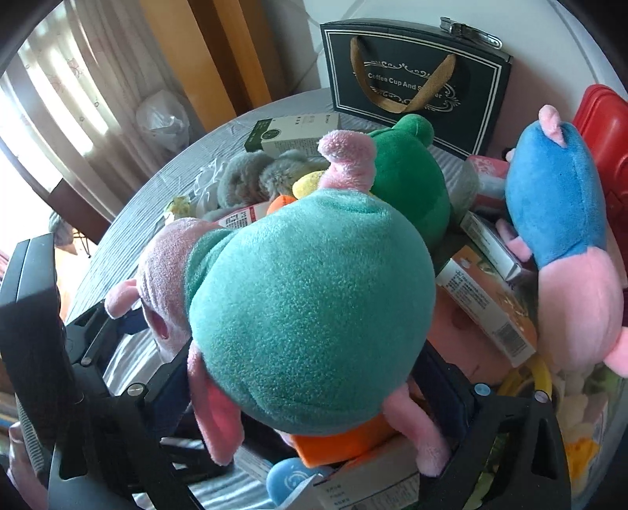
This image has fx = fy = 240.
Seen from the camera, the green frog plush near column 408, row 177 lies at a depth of 14.6 cm.
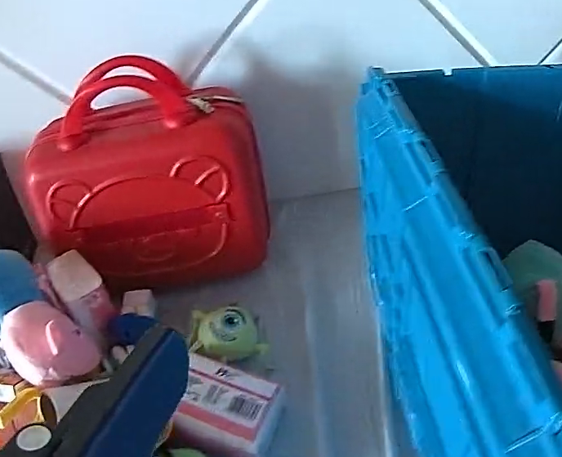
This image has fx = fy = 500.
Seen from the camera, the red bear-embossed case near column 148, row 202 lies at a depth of 53.9 cm.
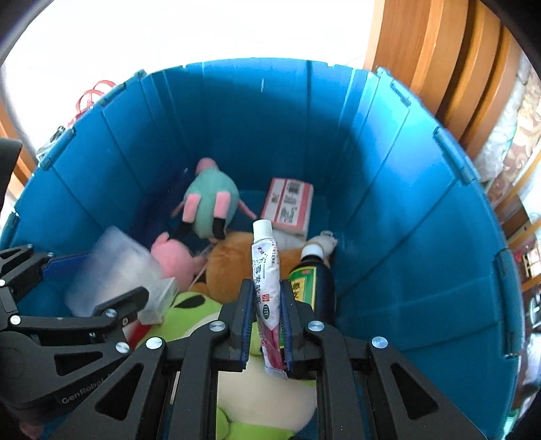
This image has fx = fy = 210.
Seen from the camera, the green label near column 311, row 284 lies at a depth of 17.2 cm.
